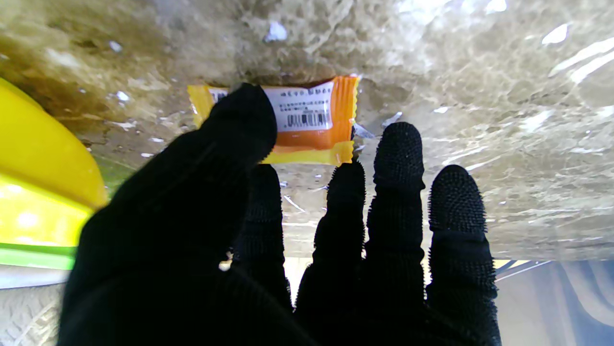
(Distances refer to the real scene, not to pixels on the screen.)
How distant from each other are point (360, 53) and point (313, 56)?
0.016 metres

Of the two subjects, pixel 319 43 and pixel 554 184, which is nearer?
pixel 319 43

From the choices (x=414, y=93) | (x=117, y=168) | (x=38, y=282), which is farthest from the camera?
(x=38, y=282)

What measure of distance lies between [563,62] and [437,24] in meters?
0.050

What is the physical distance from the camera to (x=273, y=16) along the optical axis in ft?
0.251

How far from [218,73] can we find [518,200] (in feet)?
0.757

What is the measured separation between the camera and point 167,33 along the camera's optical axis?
0.082 meters

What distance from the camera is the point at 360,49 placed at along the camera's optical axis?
8.6cm

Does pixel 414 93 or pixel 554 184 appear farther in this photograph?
pixel 554 184

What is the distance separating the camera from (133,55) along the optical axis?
8.9cm

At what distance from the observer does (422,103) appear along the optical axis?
0.108 metres

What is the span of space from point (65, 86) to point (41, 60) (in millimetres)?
12

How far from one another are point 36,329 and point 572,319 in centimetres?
98.0

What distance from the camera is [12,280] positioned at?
19.41 inches

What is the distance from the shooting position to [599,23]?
75mm

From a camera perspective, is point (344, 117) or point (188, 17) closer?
point (188, 17)

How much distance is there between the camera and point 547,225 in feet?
0.872

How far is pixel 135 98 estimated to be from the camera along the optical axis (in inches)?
4.24

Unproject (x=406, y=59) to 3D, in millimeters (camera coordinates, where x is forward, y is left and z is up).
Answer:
(89, -33, 40)

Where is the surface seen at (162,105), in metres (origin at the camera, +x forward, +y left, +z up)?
(0.112, 0.063, 0.031)

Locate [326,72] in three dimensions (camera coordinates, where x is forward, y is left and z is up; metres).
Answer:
(0.095, -0.006, 0.038)

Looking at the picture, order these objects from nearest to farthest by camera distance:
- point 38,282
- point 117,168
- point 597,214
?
point 117,168 < point 597,214 < point 38,282

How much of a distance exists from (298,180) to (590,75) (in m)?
0.148
